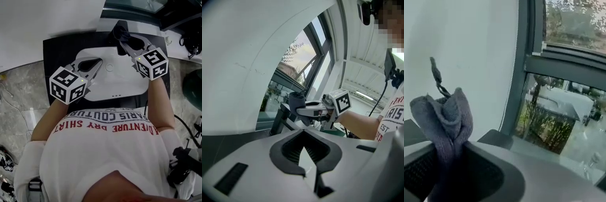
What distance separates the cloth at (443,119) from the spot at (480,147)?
4.4 centimeters
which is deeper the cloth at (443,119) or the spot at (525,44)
The spot at (525,44), I'd say.
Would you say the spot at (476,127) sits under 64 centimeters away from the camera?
Yes.
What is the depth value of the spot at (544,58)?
Around 43.3 centimeters.
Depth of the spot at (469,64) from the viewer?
It's about 23.9 centimeters away.
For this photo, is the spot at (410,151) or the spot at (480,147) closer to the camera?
Pretty sure it's the spot at (410,151).
